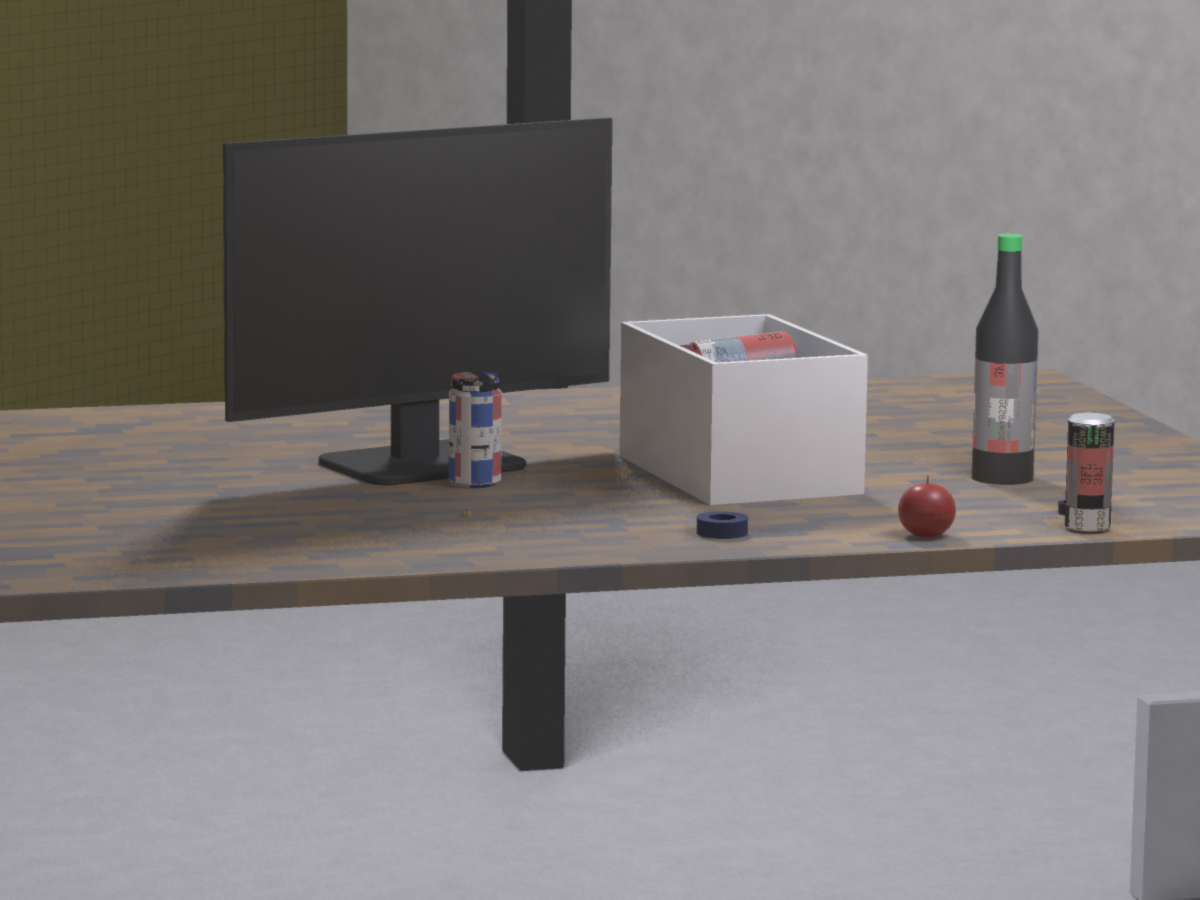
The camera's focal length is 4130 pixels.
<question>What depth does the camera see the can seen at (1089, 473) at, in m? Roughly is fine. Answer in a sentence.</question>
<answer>The can seen at (1089, 473) sits 4.7m from the camera.</answer>
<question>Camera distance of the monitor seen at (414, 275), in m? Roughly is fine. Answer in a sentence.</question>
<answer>In camera coordinates, the monitor seen at (414, 275) has a depth of 5.0m.</answer>
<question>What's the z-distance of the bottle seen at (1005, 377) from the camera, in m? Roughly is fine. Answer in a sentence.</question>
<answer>The bottle seen at (1005, 377) appears at a camera distance of 5.0m.</answer>
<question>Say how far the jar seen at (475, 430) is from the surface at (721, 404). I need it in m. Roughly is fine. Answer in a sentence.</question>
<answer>The distance from the jar seen at (475, 430) to the surface at (721, 404) is 0.3m.</answer>
